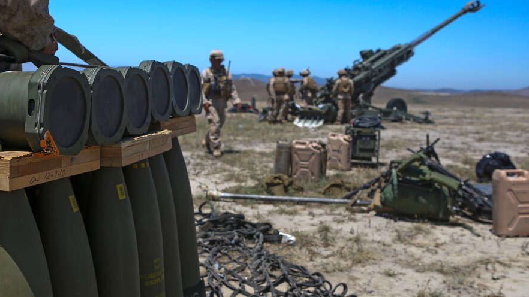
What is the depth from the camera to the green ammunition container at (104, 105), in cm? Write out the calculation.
Edges: (102, 66), (110, 143)
True size across the view ≈ 33.4 cm
Apparent size = √((110 − 102)² + (143 − 66)²) = 77 px
Focal length ≈ 510 px
Depth = focal length × true size ÷ apparent size = 510 × 33.4 ÷ 77 = 221.2 cm
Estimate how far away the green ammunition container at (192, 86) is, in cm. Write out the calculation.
Edges: (191, 64), (197, 114)
True size across the view ≈ 31.9 cm
Apparent size = √((197 − 191)² + (114 − 64)²) = 50 px
Depth = focal length × true size ÷ apparent size = 510 × 31.9 ÷ 50 = 325.4 cm
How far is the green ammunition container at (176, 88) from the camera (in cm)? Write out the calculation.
Edges: (174, 61), (183, 116)
True size across the view ≈ 33.6 cm
Apparent size = √((183 − 174)² + (116 − 61)²) = 56 px
Depth = focal length × true size ÷ apparent size = 510 × 33.6 ÷ 56 = 306.0 cm
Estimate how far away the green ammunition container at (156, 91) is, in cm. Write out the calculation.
Edges: (151, 60), (167, 119)
True size across the view ≈ 33.7 cm
Apparent size = √((167 − 151)² + (119 − 60)²) = 61 px
Depth = focal length × true size ÷ apparent size = 510 × 33.7 ÷ 61 = 281.8 cm
